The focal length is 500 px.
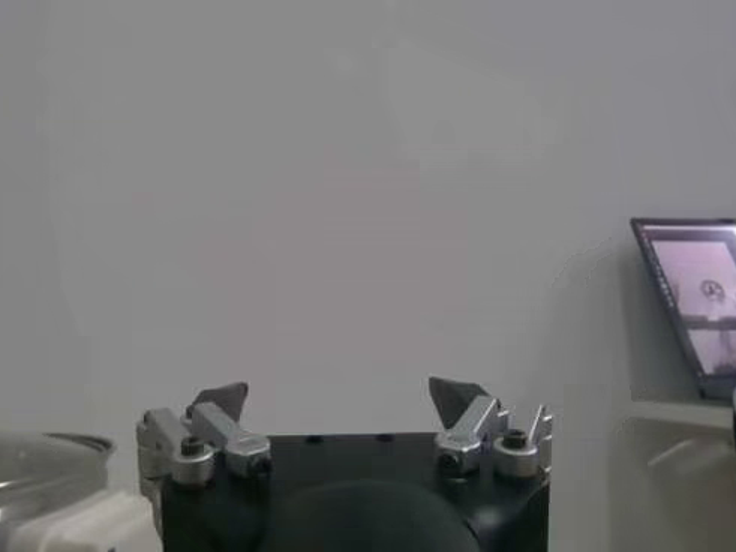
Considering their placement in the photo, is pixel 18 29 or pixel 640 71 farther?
pixel 640 71

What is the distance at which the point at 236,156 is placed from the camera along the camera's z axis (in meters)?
0.644

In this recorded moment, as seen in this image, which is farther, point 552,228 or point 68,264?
point 552,228

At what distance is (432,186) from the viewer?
0.678 m

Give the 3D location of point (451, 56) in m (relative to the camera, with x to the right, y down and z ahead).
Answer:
(0.117, -0.309, 0.710)

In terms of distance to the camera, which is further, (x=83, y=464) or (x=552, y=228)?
(x=552, y=228)

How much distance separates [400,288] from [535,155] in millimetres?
272

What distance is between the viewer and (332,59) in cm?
68.1

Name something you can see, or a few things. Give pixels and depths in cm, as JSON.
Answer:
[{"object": "laptop", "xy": [727, 306], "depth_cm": 65.1}]

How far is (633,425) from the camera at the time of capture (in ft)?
2.171

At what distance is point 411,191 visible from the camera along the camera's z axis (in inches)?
26.48

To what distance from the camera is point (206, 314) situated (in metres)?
0.622

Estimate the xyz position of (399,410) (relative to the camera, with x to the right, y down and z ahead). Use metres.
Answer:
(0.039, 0.169, 0.625)

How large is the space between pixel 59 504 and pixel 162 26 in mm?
622

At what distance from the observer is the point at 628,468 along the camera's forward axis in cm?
65.7

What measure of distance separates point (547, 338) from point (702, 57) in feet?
1.628

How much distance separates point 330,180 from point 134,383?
0.361m

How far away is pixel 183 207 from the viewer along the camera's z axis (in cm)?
63.4
